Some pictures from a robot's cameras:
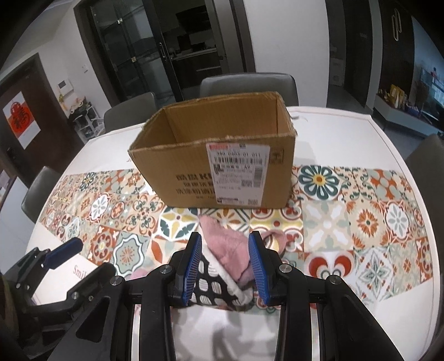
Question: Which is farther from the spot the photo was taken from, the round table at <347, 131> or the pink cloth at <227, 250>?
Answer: The round table.

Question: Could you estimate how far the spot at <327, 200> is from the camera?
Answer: 0.275 m.

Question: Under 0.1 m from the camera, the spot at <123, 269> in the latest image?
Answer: No.

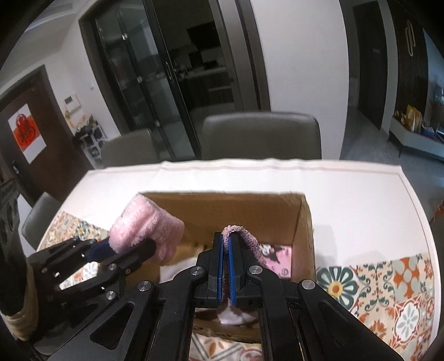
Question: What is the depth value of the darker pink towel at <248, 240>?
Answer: 0.120 m.

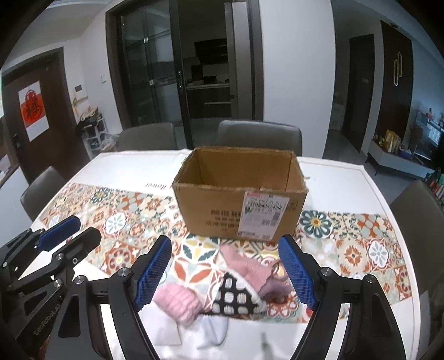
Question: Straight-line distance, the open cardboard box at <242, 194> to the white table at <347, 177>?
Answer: 0.493 m.

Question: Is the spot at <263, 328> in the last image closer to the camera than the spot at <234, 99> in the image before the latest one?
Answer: Yes.

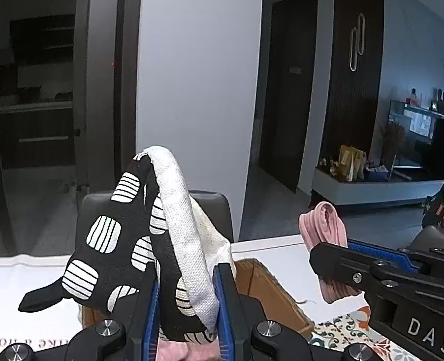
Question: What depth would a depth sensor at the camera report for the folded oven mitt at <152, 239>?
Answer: 0.108 m.

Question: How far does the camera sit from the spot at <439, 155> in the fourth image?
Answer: 3.055 m.

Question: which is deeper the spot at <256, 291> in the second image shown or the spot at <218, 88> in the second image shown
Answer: The spot at <218, 88> in the second image shown.

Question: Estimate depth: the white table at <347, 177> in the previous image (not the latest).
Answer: 0.514 m.

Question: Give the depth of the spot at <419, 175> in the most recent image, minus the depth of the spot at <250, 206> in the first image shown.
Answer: 2.581 m.

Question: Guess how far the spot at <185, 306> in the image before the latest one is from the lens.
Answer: 0.209 m.

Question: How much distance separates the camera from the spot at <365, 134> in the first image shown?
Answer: 0.365 m.

